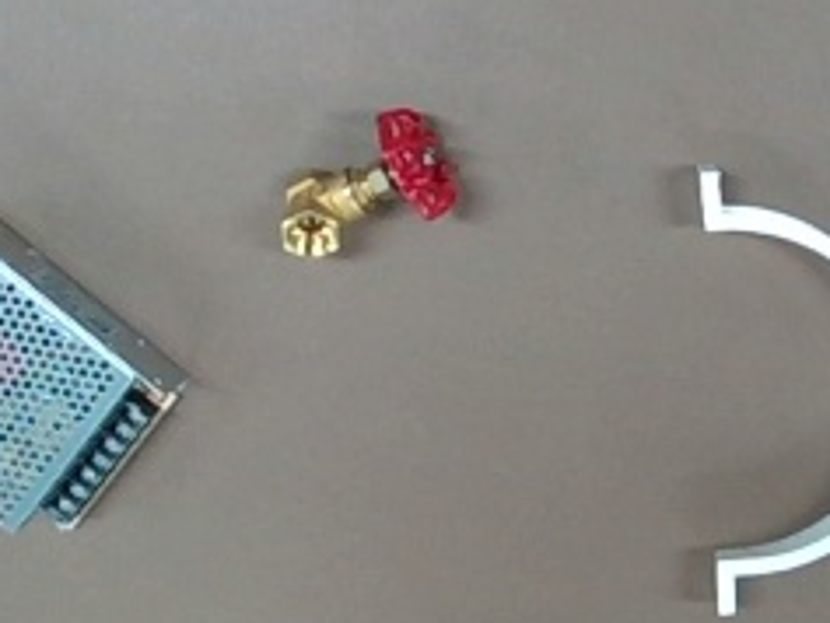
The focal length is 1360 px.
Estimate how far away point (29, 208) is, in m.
0.626
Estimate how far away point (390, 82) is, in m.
0.605
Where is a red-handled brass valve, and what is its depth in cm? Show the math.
Pixel: (327, 204)
Opposite edges: (289, 207), (441, 154)
Size in pixels = √((441 - 289)² + (207 - 154)²) = 161 px
Physical size ≈ 7.2 cm
Depth = focal length · physical size / size in pixels = 1360 · 7.2 / 161 = 60.8 cm
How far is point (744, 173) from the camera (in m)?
0.598
